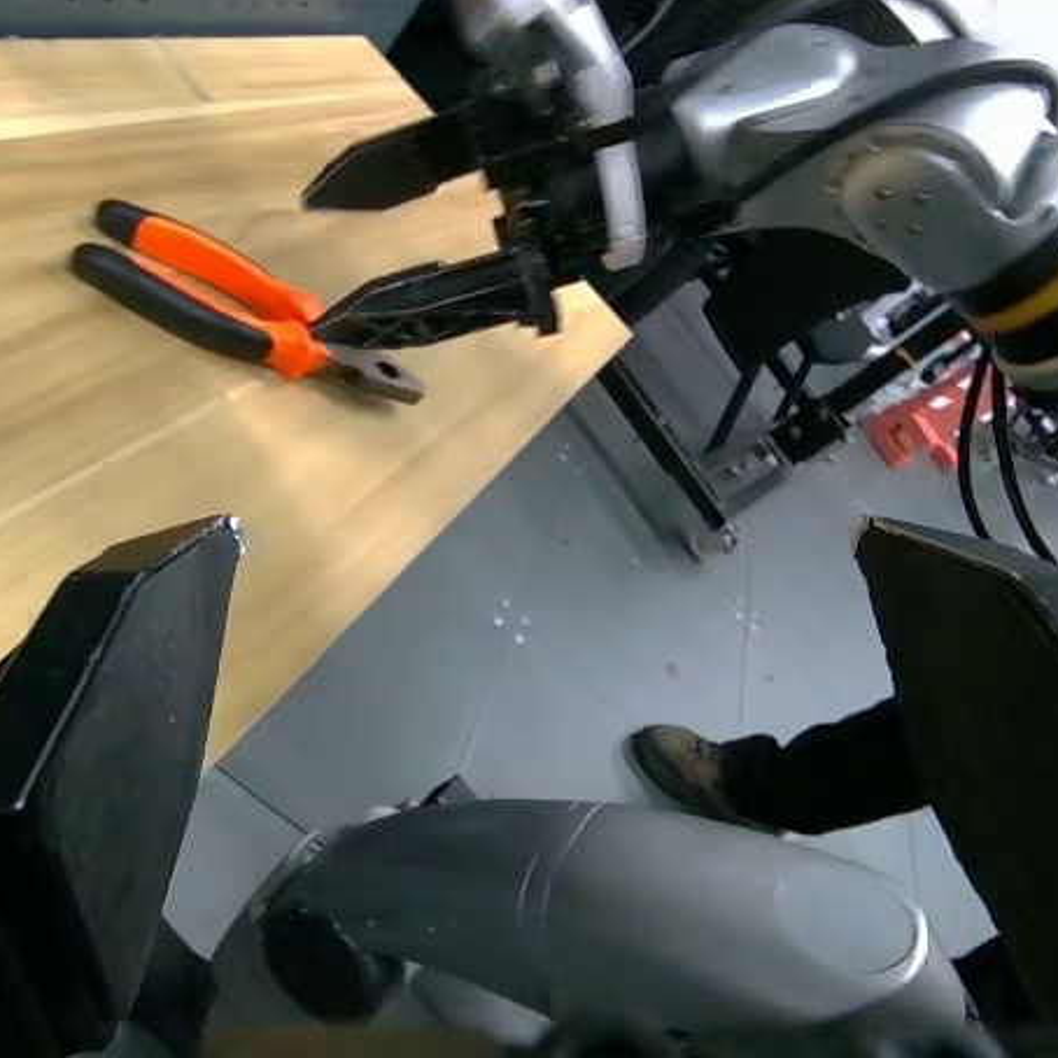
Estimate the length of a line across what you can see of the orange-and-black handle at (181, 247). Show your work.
Actual size ≈ 9.3 cm
Edge pixels: (101, 205), (315, 319)
Size in the image = √((315 - 101)² + (319 - 205)²) = 242 px
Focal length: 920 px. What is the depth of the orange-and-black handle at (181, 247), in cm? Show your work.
Distance = focal length · actual size / size in the image = 920 · 9.3 / 242 = 35.4 cm
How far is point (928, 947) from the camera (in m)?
0.346
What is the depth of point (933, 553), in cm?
9.1
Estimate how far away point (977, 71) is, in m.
0.272
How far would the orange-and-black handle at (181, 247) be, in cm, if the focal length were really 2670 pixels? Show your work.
Distance = focal length · actual size / size in the image = 2670 · 9.3 / 242 = 102.6 cm
